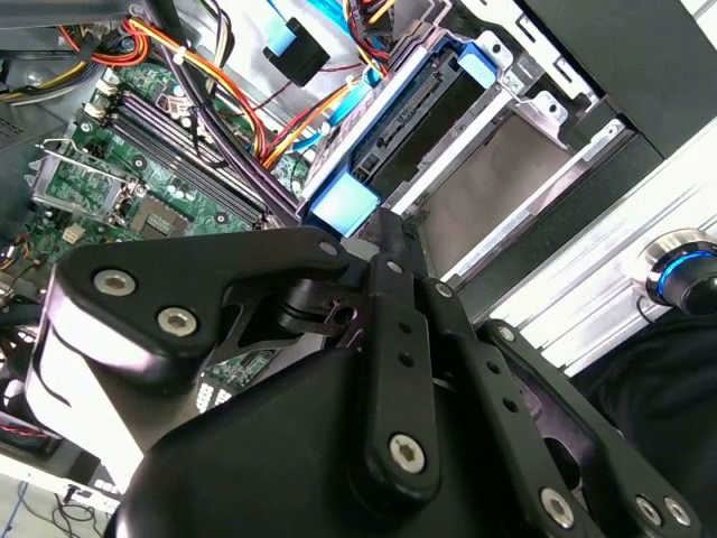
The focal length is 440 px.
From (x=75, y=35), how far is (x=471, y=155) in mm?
279

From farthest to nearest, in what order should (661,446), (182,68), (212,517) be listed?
(661,446) → (182,68) → (212,517)

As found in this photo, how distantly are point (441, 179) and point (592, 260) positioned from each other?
16.9cm

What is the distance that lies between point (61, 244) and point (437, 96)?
0.358 meters

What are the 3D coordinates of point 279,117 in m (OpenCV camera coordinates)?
(-0.060, -0.116, 0.343)

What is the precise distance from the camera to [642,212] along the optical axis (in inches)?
15.02

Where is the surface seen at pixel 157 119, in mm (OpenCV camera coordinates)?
(-147, -108, 324)

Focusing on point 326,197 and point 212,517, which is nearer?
point 212,517

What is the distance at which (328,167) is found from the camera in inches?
8.44

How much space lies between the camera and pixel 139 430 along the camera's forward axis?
65 mm

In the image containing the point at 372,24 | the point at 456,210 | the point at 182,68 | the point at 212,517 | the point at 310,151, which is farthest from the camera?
the point at 310,151

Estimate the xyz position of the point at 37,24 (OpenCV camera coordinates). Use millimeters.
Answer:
(-150, -114, 206)

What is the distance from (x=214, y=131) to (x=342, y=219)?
11.5cm

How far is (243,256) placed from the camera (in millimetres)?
96

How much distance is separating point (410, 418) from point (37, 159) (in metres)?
0.368

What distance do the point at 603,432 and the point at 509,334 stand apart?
32 millimetres

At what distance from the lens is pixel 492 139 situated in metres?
0.322

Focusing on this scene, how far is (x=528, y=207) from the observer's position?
20.0 centimetres

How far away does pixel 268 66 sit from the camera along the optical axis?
326 millimetres

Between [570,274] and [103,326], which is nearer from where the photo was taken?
[103,326]

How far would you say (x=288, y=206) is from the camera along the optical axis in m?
0.288

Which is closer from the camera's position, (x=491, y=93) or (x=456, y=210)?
(x=491, y=93)

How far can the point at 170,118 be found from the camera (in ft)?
1.058
